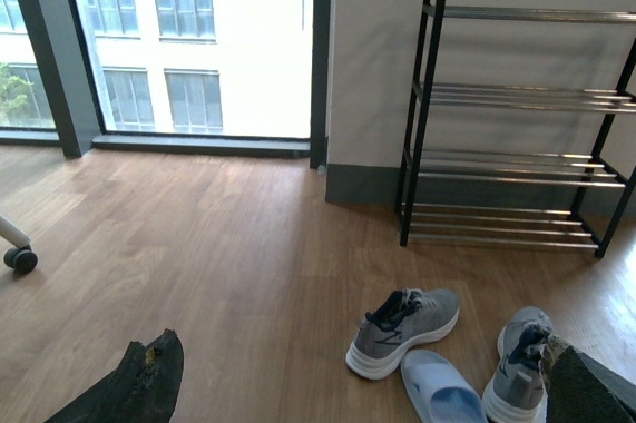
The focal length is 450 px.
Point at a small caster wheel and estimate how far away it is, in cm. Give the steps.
Position in the image: (21, 258)
Opposite edges: (11, 249), (31, 270)
Span in pixels = √((31 - 11)² + (270 - 249)²) = 29 px
Actual span ≈ 6.0 cm
Depth = focal length × actual span / span in pixels = 450 × 6.0 / 29 = 93.1 cm
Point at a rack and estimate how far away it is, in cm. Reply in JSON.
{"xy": [563, 229], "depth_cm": 112.3}
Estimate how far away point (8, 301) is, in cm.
90.1
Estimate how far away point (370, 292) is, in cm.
92.5
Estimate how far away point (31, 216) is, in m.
1.223
